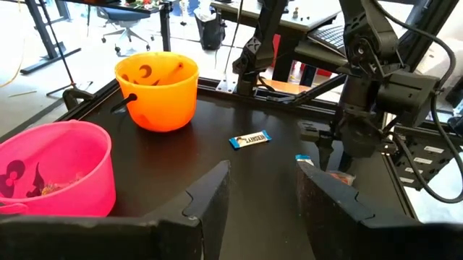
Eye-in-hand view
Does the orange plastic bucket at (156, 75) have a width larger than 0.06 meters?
Yep.
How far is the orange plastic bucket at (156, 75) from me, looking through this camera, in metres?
0.582 meters.
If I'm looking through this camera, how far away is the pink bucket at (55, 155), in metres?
0.374 meters.
